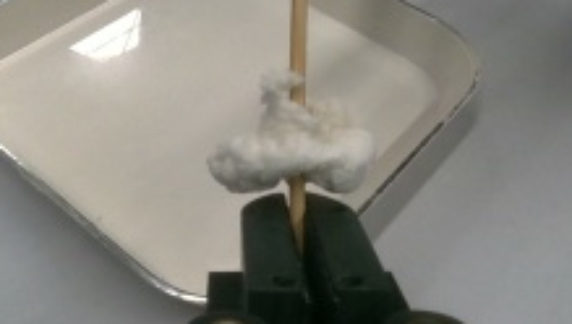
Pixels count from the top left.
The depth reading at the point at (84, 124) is 7.5 in.
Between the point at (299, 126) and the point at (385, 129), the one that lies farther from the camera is the point at (385, 129).
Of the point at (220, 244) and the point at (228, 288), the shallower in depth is the point at (228, 288).
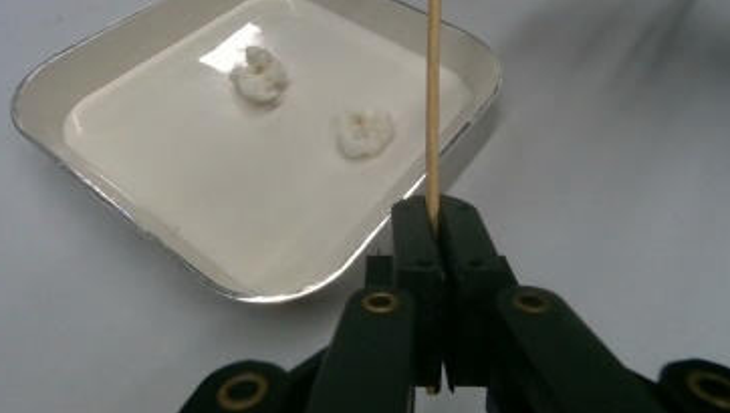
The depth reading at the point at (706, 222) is 6.4 in.
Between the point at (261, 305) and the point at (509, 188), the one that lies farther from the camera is the point at (509, 188).
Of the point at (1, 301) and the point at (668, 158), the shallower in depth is the point at (1, 301).
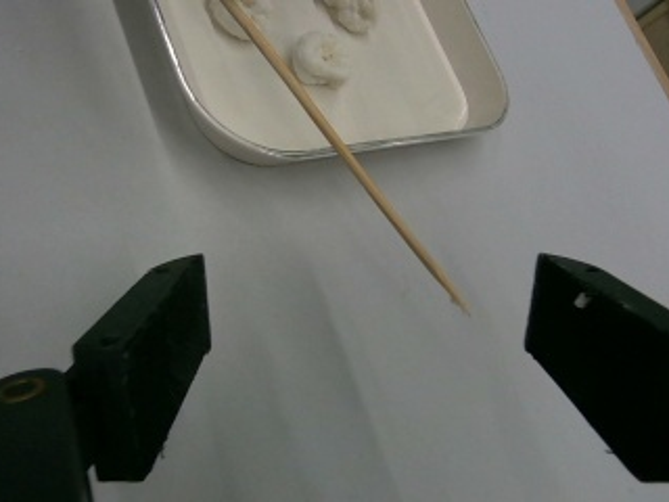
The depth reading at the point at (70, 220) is 4.6 in.
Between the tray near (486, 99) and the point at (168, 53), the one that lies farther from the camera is the tray near (486, 99).
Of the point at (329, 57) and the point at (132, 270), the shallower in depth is the point at (132, 270).
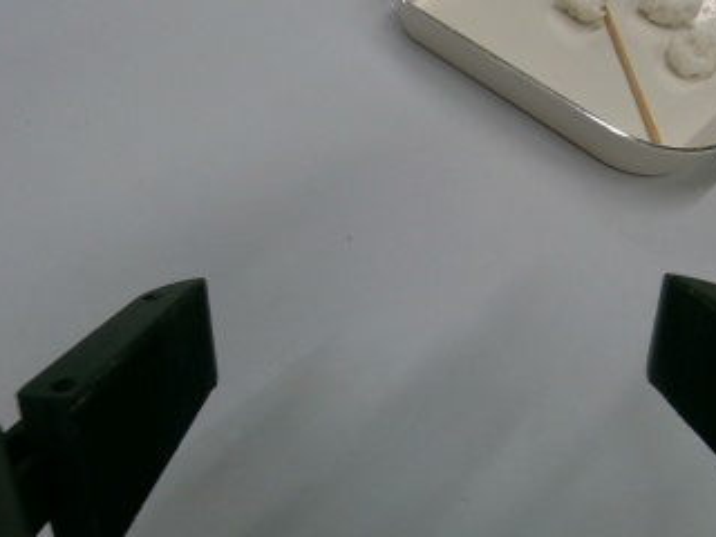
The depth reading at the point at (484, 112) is 7.2 in.
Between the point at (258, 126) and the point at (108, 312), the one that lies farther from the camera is the point at (258, 126).
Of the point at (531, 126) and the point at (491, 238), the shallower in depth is the point at (491, 238).
